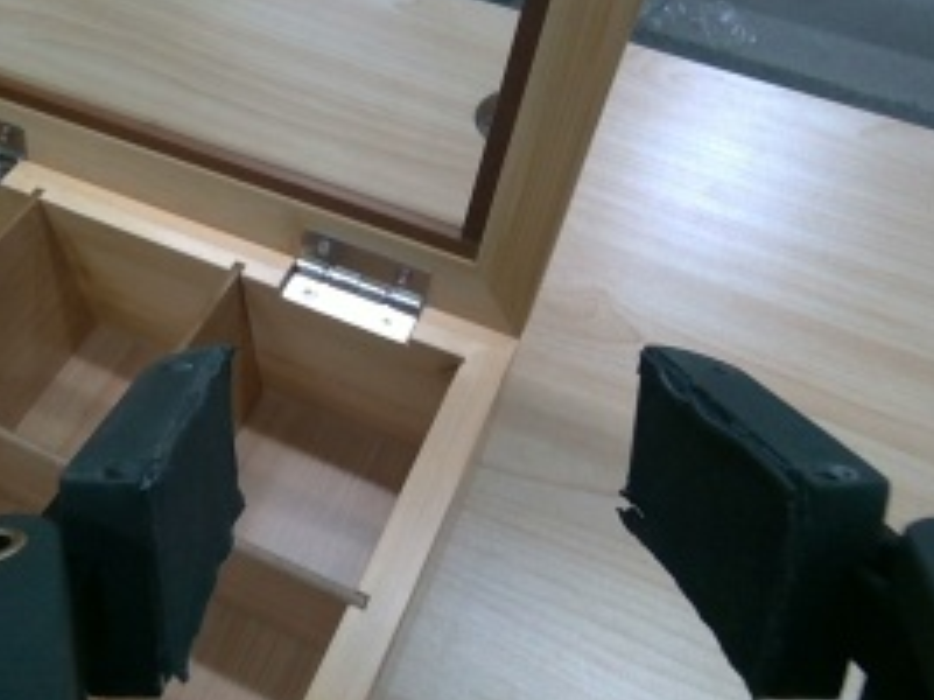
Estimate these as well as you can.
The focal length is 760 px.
The physical width of the hinge at (344, 281) comes out to 2.1 cm.
The longest side of the hinge at (344, 281) is approximately 3.8 cm.
The depth at the hinge at (344, 281) is 21.2 cm.
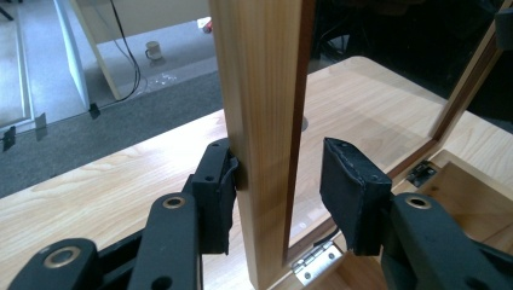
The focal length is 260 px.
The depth at the hinge at (316, 261) is 18.9 cm.
